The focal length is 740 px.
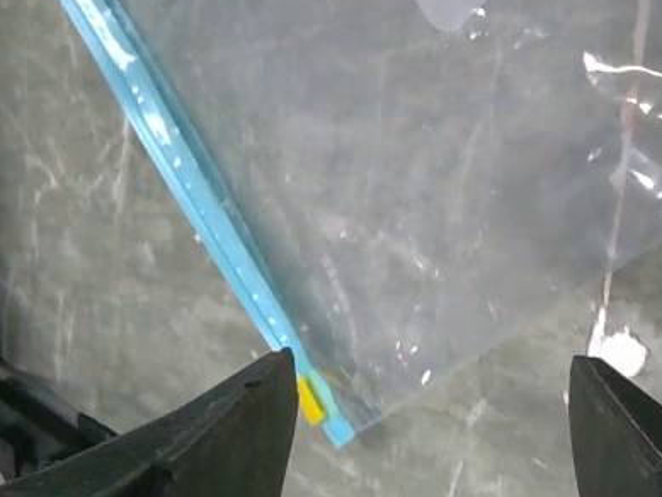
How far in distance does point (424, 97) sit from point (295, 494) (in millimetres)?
160

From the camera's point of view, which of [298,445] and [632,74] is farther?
[298,445]

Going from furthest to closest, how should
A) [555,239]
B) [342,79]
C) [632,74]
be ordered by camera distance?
[342,79], [555,239], [632,74]

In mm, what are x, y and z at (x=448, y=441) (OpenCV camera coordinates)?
(34, 56, 208)

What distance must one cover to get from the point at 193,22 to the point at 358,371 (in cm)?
11.6

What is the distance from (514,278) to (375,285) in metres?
0.04

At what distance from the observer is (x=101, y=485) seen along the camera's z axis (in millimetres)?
84

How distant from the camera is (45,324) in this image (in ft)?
1.24

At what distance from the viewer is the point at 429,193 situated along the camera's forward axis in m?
0.19

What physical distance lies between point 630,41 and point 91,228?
23.6 centimetres

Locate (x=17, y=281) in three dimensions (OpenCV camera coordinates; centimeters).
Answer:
(-14.7, 1.6, 38.4)

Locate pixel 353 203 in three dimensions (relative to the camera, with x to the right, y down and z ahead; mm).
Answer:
(7, -12, 207)

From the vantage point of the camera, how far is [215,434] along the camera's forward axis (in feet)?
0.34

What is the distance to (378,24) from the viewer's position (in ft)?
0.60

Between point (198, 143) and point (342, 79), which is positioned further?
point (198, 143)

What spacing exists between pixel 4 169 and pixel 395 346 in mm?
225

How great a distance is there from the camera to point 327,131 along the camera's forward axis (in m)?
0.21

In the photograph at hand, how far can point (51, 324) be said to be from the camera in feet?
1.22

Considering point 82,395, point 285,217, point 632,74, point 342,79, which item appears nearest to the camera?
point 632,74

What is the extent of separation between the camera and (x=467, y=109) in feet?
0.57

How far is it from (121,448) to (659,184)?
0.11 metres

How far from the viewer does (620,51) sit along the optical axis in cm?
14.3

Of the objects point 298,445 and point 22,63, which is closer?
point 298,445
